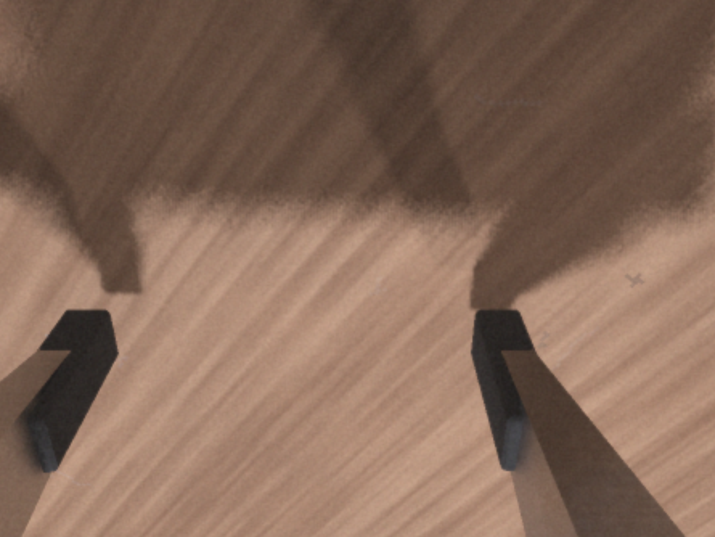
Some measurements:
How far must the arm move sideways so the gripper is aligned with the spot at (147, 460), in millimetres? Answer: 36 millimetres to the left to line up with the spot at (147, 460).
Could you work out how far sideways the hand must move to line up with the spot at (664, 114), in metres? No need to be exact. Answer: 0.06 metres to the right to line up with the spot at (664, 114).
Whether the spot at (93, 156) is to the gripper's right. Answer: no
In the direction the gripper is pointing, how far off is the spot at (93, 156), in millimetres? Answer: The spot at (93, 156): 12 millimetres.
